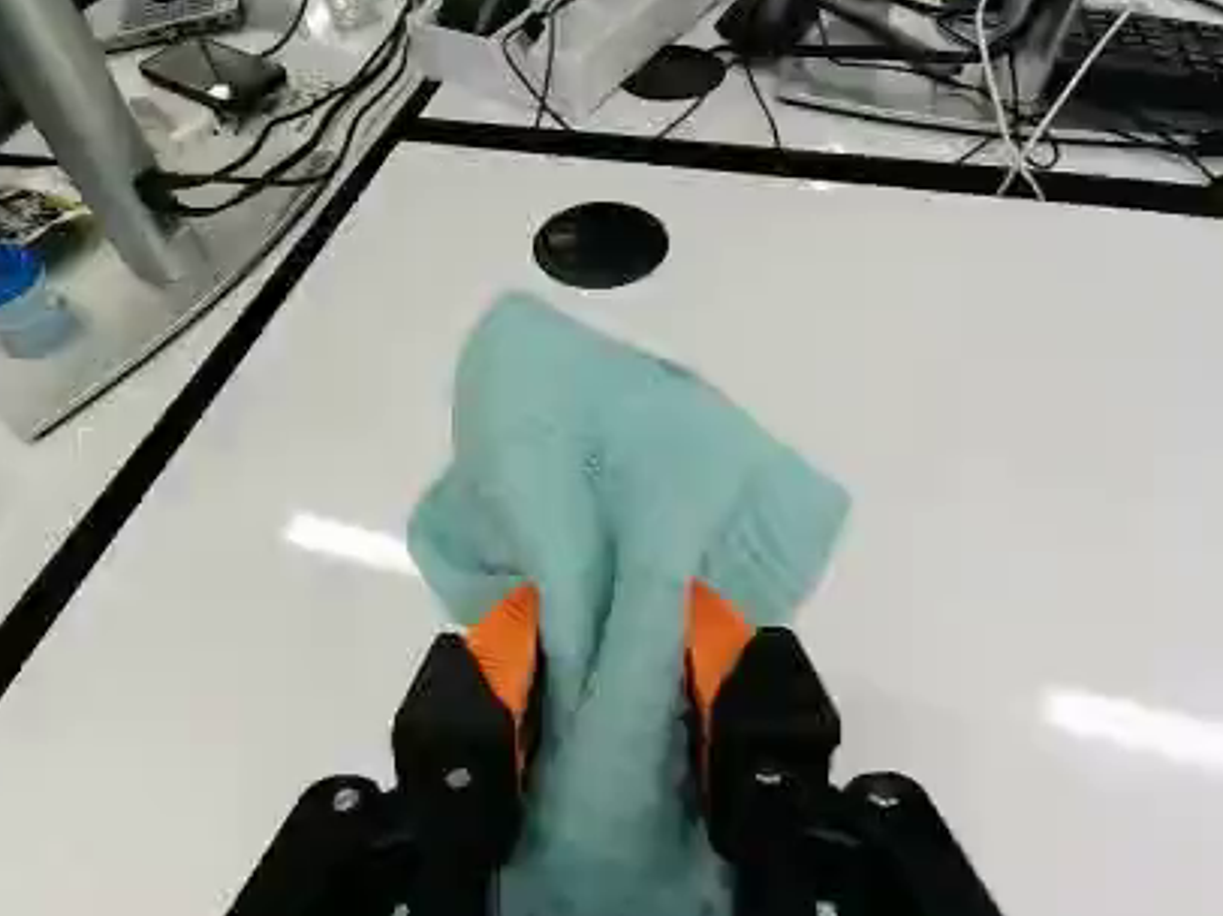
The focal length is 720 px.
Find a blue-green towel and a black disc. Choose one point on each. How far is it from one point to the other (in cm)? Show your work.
Blue-green towel: at (606, 483), depth ≈ 17.7 cm
Black disc: at (597, 245), depth ≈ 46.5 cm
Offset in the image plane ≈ 15.3 cm
Depth offset = 46.5 − 17.7 = 28.8 cm
Distance = √(offset in the image plane² + depth offset²) = √(15.3² + 28.8²) = 32.6 cm
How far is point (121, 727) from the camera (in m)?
0.290
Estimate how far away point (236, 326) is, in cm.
51.2
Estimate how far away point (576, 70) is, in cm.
52.0
